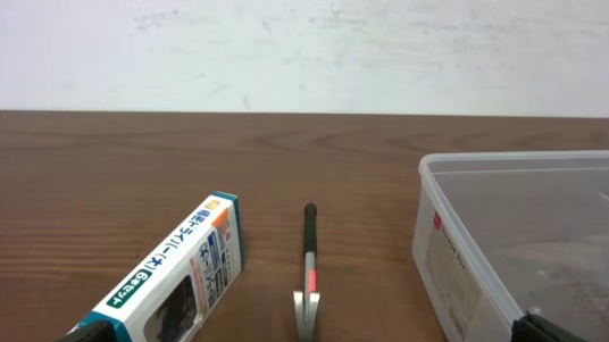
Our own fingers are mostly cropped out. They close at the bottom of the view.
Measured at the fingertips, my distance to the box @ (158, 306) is 0.16 m.
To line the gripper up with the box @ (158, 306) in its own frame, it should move 0.10 m to the left and 0.08 m down.
